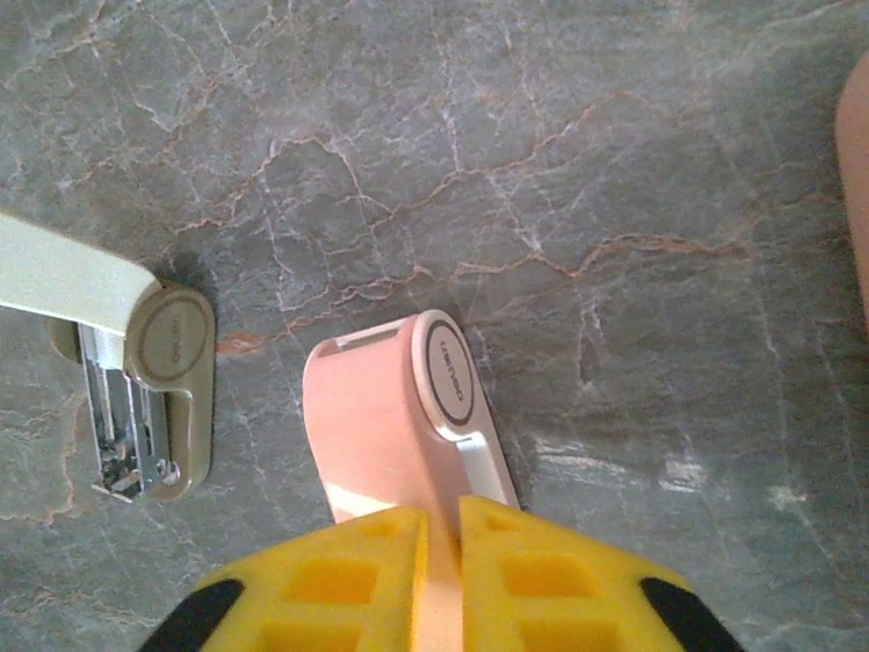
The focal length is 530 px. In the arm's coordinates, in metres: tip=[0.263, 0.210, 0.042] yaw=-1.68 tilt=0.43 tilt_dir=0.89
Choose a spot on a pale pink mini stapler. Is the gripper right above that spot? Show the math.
Pale pink mini stapler: pixel (394, 421)
Going straight down, the gripper lands at: (442, 521)
Gap right in the picture ≈ -0.008 m
Gap up in the picture ≈ 0.019 m
Picture right, in the arm's axes = (cos(yaw), sin(yaw)) = (cos(-1.68), sin(-1.68)) = (-0.109, -0.994)
Picture up, in the arm's axes = (-sin(yaw), cos(yaw)) = (0.994, -0.109)
Move = gap right × picture right + gap up × picture up = -0.008 × (-0.109, -0.994) + 0.019 × (0.994, -0.109) = (0.020, 0.006) m
Target = tip + move = (0.263, 0.210) + (0.020, 0.006) = (0.283, 0.216) m
Length of the move = √(0.020² + 0.006²) = 0.021 m
Lined up (within 0.02 m)? 0.021 ≥ 0.02, so no
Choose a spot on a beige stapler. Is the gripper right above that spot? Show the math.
Beige stapler: pixel (150, 394)
Going straight down, the gripper lands at: (442, 521)
Gap right in the picture ≈ -0.079 m
Gap up in the picture ≈ 0.009 m
Picture right, in the arm's axes = (cos(yaw), sin(yaw)) = (cos(-1.68), sin(-1.68)) = (-0.109, -0.994)
Picture up, in the arm's axes = (-sin(yaw), cos(yaw)) = (0.994, -0.109)
Move = gap right × picture right + gap up × picture up = -0.079 × (-0.109, -0.994) + 0.009 × (0.994, -0.109) = (0.018, 0.078) m
Target = tip + move = (0.263, 0.210) + (0.018, 0.078) = (0.281, 0.288) m
Length of the move = √(0.018² + 0.078²) = 0.080 m
Lined up (within 0.02 m)? 0.080 ≥ 0.02, so no
